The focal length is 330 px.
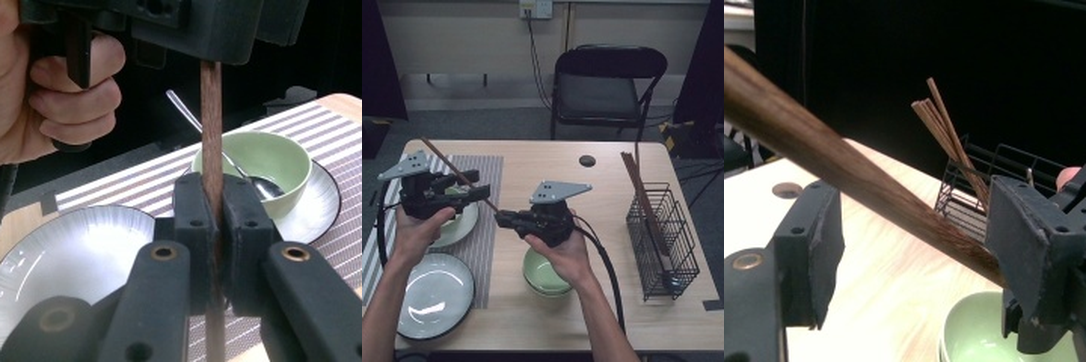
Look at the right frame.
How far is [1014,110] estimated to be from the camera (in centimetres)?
107.4

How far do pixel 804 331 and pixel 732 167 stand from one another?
0.870 m

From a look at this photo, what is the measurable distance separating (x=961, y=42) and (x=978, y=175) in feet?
2.643

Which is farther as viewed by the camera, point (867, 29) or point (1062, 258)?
point (867, 29)

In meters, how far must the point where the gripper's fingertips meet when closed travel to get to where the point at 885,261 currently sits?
0.335

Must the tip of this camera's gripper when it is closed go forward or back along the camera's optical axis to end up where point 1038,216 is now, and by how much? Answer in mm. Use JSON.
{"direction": "back", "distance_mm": 37}

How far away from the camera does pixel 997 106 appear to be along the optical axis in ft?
3.603

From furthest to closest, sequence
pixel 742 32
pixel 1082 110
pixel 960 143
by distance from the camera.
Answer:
pixel 742 32 → pixel 1082 110 → pixel 960 143

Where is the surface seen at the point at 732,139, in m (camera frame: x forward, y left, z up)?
(1.106, 0.606, 0.145)

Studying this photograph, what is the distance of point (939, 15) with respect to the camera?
43.69 inches

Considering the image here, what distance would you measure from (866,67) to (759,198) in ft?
3.298

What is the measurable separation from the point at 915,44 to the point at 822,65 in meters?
0.500

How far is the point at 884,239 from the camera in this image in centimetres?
47.2

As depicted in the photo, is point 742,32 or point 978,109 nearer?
point 978,109

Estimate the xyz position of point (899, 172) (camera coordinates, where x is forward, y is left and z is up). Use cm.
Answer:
(65.7, 1.2, 1.7)

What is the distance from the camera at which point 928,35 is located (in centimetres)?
115.3

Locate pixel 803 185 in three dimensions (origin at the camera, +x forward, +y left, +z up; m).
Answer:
(0.541, 0.172, -0.006)

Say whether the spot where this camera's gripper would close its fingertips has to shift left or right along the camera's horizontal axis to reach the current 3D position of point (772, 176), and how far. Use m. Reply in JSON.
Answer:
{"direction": "left", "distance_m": 0.226}

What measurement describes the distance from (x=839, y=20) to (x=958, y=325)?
1.354 m

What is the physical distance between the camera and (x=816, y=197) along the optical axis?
83 mm

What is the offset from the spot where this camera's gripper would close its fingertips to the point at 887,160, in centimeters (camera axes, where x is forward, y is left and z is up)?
(57.5, 4.0, 5.0)

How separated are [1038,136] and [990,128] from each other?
158mm

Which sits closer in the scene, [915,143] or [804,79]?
[915,143]

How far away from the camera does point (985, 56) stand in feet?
3.497

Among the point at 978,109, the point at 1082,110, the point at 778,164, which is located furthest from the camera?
the point at 978,109

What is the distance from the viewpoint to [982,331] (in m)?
0.312

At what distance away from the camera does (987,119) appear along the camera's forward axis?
44.80 inches
